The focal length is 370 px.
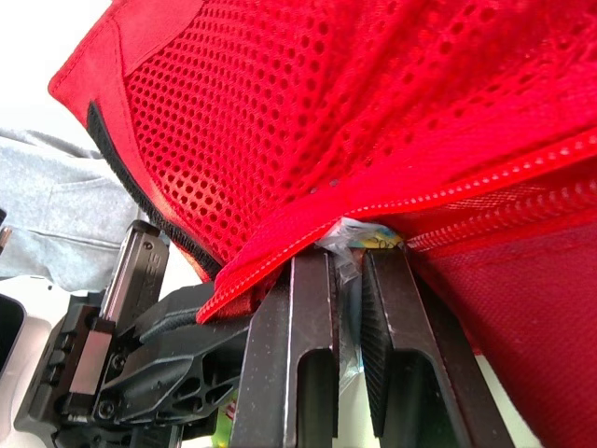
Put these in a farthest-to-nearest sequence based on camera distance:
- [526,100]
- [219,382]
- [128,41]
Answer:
[128,41] → [219,382] → [526,100]

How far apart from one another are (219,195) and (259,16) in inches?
2.02

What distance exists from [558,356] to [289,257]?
0.170 feet

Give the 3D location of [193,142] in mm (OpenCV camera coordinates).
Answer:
(-34, -26, 116)

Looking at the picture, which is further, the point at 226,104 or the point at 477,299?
the point at 226,104

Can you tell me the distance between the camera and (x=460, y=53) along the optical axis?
0.236ft

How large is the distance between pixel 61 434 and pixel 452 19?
0.508ft

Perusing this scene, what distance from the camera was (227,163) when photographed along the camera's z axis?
10.9cm

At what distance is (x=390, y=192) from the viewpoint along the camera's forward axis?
7.3 cm

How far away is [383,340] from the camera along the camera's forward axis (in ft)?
0.199

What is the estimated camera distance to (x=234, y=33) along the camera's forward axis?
0.348ft

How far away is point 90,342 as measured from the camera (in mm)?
117

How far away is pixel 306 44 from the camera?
0.292ft

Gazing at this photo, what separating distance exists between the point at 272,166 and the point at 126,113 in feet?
0.217

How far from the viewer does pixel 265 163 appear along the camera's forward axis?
102mm

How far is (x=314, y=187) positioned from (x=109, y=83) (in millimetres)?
98

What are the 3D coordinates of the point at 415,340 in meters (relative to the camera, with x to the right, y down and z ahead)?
(0.019, 0.019, 0.059)

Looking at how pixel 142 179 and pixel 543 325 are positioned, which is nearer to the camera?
pixel 543 325

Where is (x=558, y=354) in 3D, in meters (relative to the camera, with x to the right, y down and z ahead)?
(0.045, 0.022, 0.062)

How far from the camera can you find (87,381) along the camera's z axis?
111 millimetres

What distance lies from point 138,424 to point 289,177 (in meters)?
0.089

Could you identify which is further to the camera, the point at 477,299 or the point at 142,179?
the point at 142,179

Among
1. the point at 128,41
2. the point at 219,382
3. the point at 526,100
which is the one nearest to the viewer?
the point at 526,100
